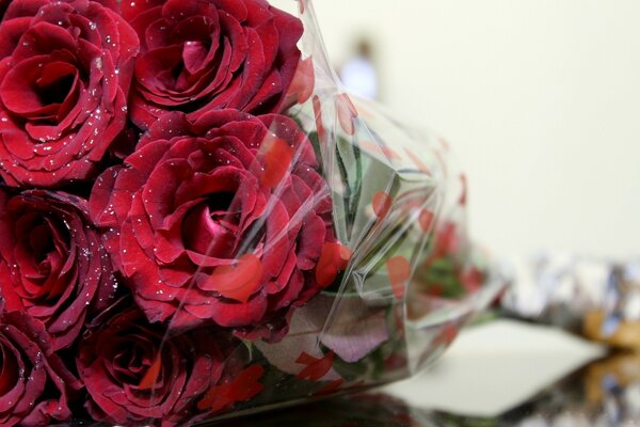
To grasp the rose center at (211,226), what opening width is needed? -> about 0.9 inches
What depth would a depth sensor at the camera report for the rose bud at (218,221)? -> about 17.4 inches
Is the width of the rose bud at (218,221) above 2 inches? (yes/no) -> yes
